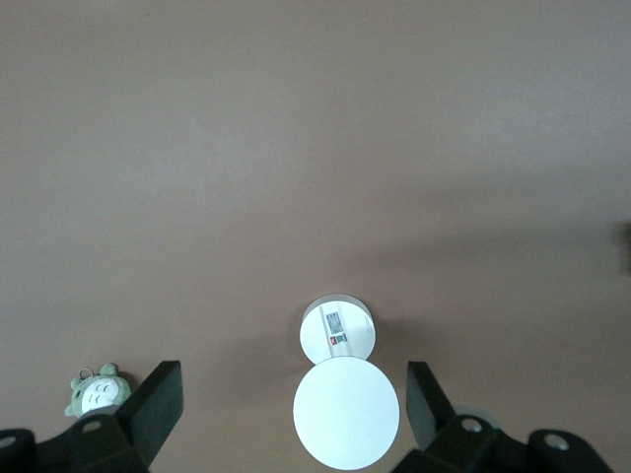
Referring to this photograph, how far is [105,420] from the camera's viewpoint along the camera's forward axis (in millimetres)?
108

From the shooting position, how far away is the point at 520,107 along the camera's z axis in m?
0.564

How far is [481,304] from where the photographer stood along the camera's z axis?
2.024 feet

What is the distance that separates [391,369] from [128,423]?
1.903 ft

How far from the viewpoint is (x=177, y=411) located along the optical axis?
14.9cm

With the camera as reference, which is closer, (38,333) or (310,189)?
(310,189)

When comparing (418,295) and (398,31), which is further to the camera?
(418,295)

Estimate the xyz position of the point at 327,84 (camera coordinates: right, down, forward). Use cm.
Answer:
(1.4, -23.3, 56.6)

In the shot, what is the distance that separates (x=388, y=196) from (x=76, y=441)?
0.537 meters

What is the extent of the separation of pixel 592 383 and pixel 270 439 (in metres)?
0.556

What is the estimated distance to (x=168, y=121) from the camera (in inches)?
22.90

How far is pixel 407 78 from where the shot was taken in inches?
22.11

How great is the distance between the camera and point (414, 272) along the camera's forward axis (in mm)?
611

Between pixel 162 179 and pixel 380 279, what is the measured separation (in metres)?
0.379

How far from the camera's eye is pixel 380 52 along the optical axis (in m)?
0.556

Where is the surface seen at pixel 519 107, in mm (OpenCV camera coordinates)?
(298, -198, 564)

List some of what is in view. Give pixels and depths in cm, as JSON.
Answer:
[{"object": "grey plush", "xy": [98, 391], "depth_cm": 60.3}, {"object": "white pot", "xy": [335, 333], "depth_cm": 60.4}]

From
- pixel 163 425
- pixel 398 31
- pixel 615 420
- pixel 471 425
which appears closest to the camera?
pixel 471 425
